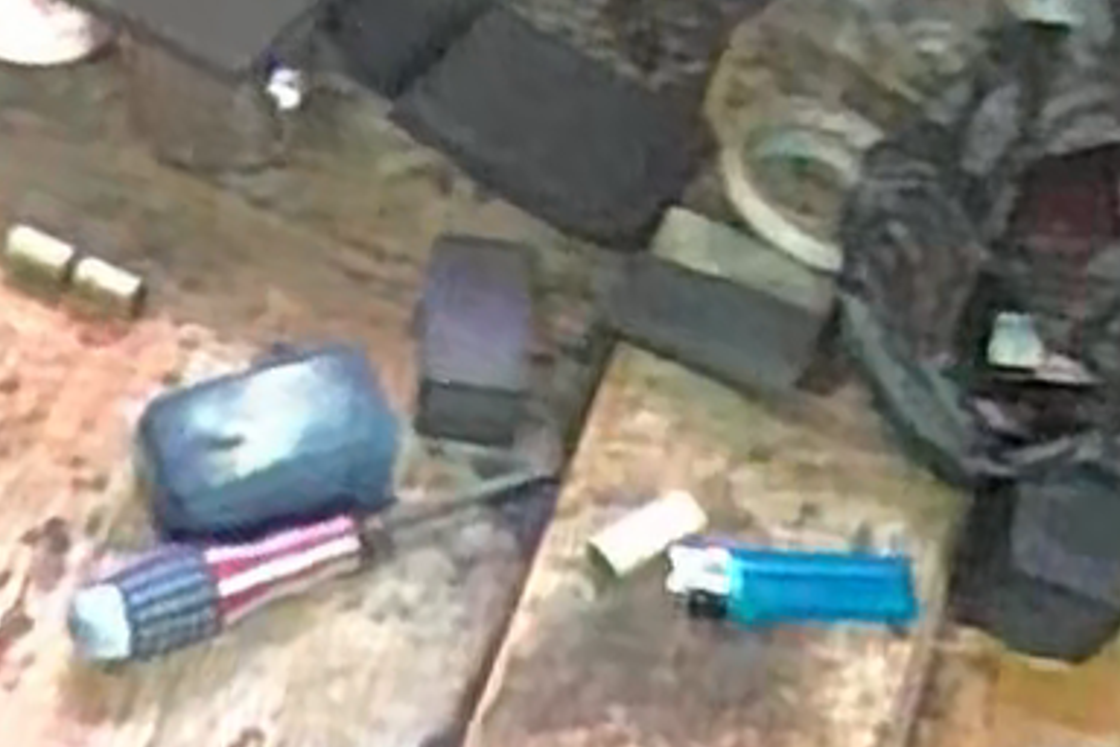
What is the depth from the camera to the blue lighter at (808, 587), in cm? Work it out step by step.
Opposite edges: (665, 582), (918, 592)
Actual size parallel to the image plane ≈ 8.4 cm
Size in the image = √((918 - 665)² + (592 - 582)²) = 253 px
Focal length ≈ 2060 px
Distance = focal length · actual size / size in the image = 2060 · 8.4 / 253 = 68.4 cm
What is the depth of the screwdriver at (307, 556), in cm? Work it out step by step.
Opposite edges: (70, 638), (550, 471)
Actual size parallel to the image plane ≈ 17.1 cm
Size in the image = √((550 - 70)² + (638 - 471)²) = 508 px
Distance = focal length · actual size / size in the image = 2060 · 17.1 / 508 = 69.3 cm
